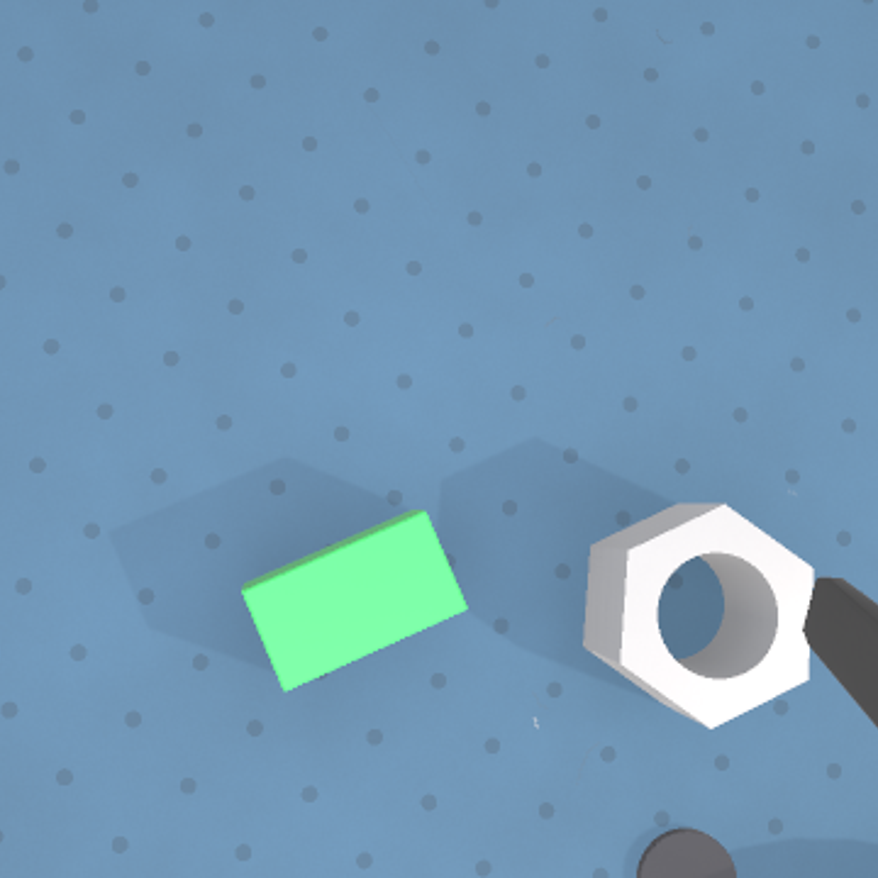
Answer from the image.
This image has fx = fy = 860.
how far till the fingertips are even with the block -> 0.063 meters.
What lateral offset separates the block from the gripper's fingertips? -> 0.002 meters left.
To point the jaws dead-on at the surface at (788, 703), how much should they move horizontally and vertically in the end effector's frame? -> 0.096 meters right and 0.075 meters down.
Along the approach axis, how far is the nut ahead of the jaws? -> 0.067 meters.
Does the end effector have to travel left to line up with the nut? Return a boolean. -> False
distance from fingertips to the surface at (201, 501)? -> 0.097 meters.
